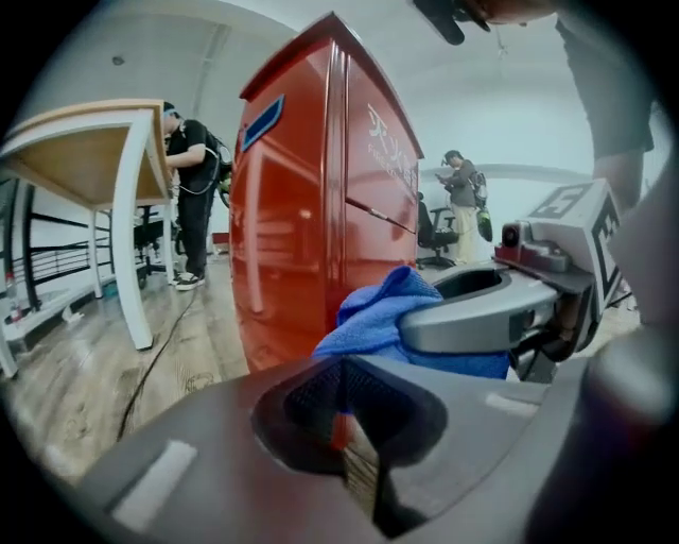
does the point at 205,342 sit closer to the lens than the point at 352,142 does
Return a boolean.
false
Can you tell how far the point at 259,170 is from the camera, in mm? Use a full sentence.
The camera is separated from the point at 259,170 by 126 mm.
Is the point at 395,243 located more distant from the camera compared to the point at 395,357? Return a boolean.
true
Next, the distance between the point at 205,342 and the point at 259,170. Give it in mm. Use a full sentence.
In the real scene, the point at 205,342 and the point at 259,170 are separated by 518 mm, point to point.
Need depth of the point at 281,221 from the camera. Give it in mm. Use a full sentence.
In camera coordinates, the point at 281,221 has a depth of 117 mm.
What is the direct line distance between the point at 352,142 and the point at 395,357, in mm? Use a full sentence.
The real-world distance between the point at 352,142 and the point at 395,357 is approximately 155 mm.
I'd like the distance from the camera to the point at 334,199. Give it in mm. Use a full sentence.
From the lens, the point at 334,199 is about 98 mm away.
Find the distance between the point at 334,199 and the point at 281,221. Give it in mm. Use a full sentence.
distance from the point at 334,199 to the point at 281,221 is roughly 46 mm
